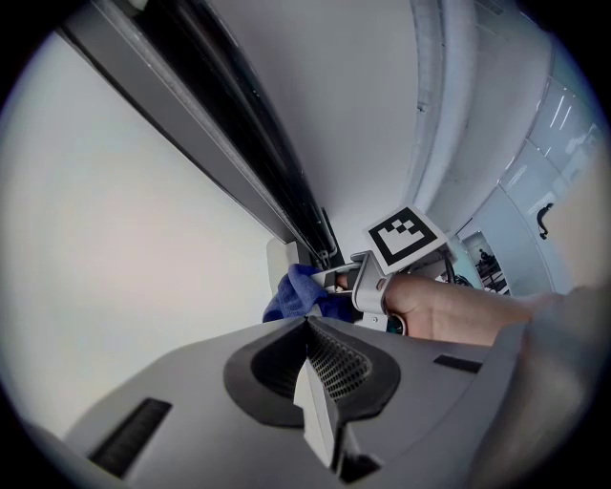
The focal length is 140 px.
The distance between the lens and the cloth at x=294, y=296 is 18.0cm.
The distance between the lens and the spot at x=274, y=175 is 11.8cm.
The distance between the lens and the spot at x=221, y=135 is 6.9cm.
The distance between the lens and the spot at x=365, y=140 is 23.0cm.
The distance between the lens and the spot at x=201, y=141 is 11.0cm.
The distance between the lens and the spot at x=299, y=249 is 30.8cm.
